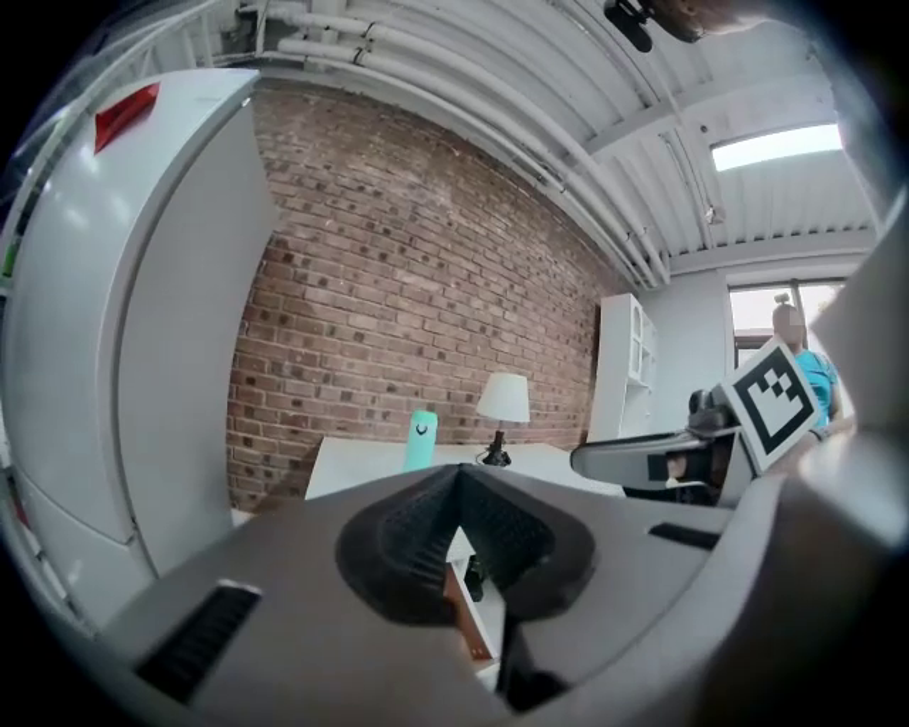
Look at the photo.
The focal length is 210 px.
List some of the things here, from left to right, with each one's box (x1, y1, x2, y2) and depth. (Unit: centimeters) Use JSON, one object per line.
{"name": "turquoise bottle", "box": [403, 410, 437, 471], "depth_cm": 43.7}
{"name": "table lamp", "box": [476, 372, 530, 467], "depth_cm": 74.6}
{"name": "white shelf cabinet", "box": [588, 294, 658, 442], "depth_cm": 133.3}

